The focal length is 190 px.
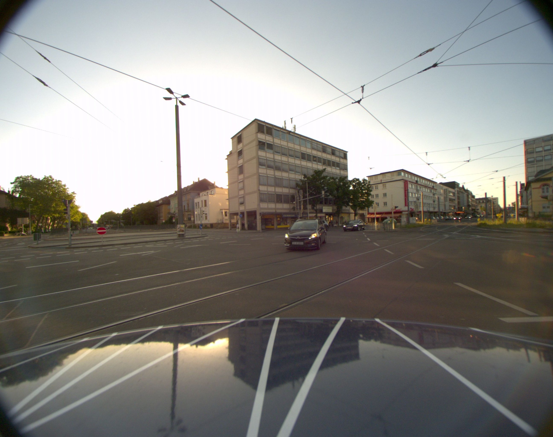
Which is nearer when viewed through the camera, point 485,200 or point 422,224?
point 422,224

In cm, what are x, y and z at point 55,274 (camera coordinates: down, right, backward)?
(193, -791, -692)

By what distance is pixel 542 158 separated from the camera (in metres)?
65.8

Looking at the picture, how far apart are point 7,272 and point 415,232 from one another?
89.1ft

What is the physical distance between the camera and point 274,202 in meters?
35.8

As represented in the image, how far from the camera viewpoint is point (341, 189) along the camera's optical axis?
3997cm

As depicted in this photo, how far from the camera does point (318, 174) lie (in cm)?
3463

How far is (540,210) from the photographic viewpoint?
4349 centimetres

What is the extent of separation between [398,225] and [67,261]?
33.0 metres

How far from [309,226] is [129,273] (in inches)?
380

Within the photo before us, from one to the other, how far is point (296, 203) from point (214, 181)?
50874 millimetres

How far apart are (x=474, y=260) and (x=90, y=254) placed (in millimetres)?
18754

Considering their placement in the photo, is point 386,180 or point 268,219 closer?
point 268,219

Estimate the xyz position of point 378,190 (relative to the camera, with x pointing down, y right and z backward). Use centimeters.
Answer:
(-989, 3273, -6278)

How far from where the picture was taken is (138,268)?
7.60 meters

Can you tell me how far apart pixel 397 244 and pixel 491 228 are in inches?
730

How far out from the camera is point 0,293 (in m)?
5.12

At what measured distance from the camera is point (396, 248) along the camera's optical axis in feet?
33.2

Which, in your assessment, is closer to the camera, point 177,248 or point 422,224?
point 177,248

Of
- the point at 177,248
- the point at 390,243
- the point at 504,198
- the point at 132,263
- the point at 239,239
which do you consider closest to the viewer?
the point at 132,263

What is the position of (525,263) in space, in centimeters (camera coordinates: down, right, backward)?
(136, 792, -620)

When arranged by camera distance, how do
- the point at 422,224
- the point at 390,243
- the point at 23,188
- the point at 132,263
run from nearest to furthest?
the point at 132,263 < the point at 390,243 < the point at 422,224 < the point at 23,188

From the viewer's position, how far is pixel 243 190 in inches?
1496
